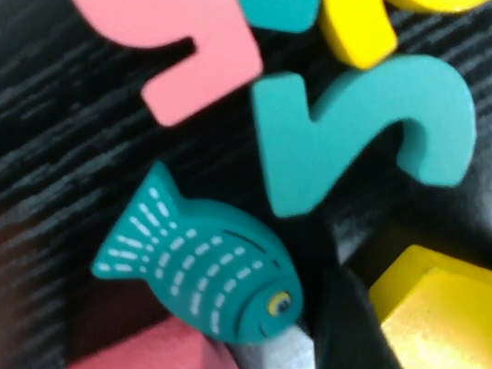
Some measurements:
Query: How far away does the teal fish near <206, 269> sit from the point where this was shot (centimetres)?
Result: 10.4
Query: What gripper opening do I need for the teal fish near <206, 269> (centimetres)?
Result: 2.4
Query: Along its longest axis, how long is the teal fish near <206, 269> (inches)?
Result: 1.5
